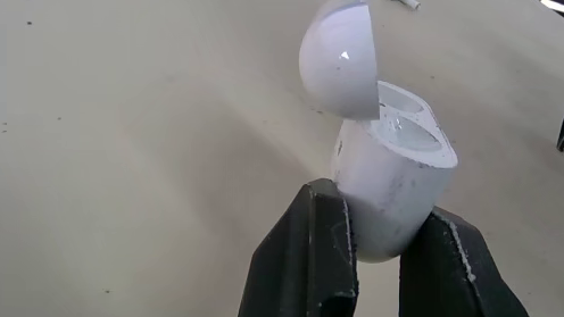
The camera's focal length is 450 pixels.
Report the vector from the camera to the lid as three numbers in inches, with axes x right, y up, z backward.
(0.0, 0.8, -2.7)
